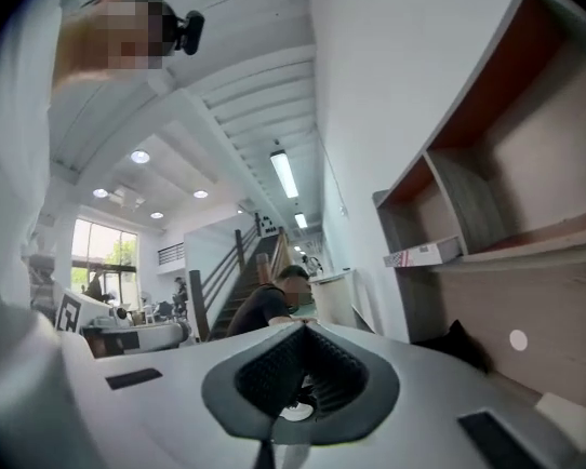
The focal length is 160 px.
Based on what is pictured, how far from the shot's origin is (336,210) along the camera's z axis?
2.133 meters

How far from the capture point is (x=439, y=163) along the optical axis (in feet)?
0.742

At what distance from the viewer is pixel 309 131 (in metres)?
2.091

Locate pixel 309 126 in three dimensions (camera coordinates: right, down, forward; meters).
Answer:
(0.207, -1.472, 2.016)

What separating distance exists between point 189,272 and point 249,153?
2.384 metres

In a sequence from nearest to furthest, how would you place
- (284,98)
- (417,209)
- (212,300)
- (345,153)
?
(417,209) < (345,153) < (284,98) < (212,300)

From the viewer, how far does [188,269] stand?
9.925 ft

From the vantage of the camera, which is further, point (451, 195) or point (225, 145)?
point (225, 145)

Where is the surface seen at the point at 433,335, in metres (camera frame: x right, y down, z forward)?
(0.495, 0.357, 0.398)

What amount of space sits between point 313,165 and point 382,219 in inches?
104.26

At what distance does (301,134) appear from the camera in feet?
7.000

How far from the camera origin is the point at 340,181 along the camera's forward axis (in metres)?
1.584

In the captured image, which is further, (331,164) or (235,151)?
(235,151)

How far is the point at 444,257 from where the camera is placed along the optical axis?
0.698ft

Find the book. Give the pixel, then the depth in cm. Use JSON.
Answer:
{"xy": [424, 254], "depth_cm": 26.2}

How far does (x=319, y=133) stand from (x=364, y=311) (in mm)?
2334

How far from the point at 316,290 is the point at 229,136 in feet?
7.021

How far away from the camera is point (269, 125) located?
1911 mm
